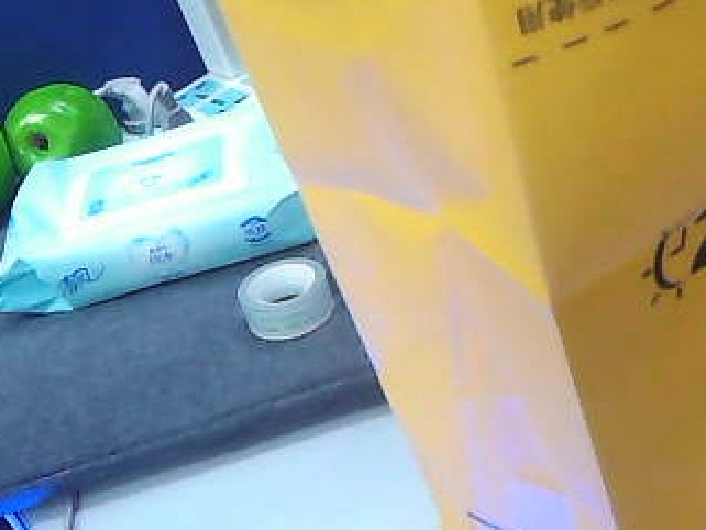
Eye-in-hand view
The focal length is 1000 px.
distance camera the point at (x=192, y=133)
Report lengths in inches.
24.7
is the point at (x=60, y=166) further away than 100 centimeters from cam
No
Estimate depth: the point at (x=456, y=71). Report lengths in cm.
14.6
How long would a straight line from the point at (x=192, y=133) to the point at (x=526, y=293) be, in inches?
19.3
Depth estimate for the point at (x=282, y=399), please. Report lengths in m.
0.467
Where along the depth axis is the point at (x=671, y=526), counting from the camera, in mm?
190
